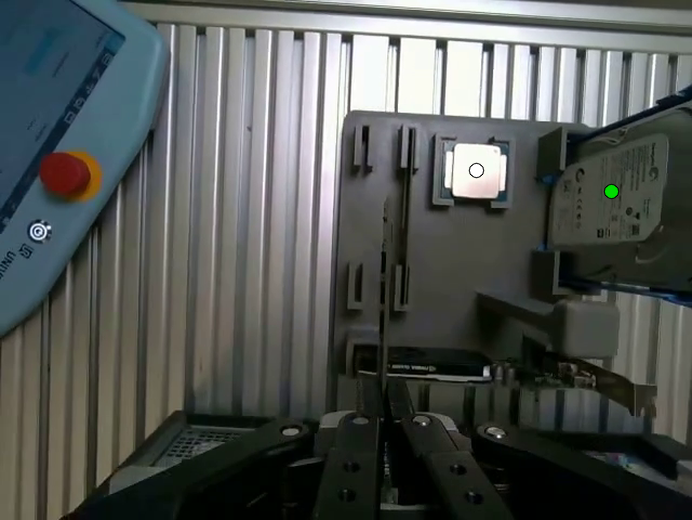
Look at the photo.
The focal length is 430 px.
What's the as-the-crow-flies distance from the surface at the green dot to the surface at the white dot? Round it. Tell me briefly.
Looks like 10 cm.
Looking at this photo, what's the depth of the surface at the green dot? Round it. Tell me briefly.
27 cm, roughly.
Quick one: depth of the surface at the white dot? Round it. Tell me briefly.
Around 34 cm.
